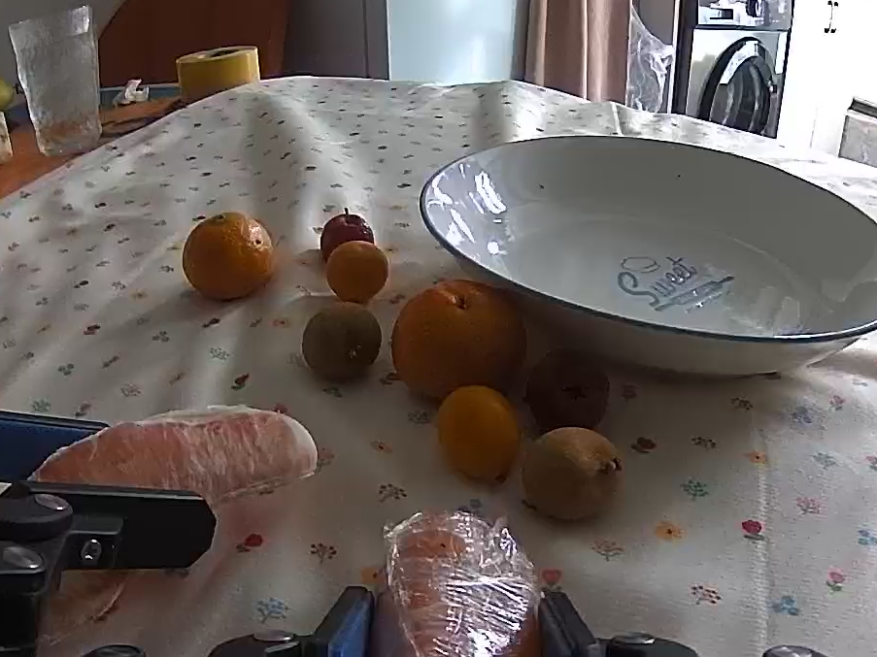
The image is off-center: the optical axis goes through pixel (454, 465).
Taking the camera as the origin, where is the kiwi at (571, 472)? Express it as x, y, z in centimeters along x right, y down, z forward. 2.9, 1.1, 18.6
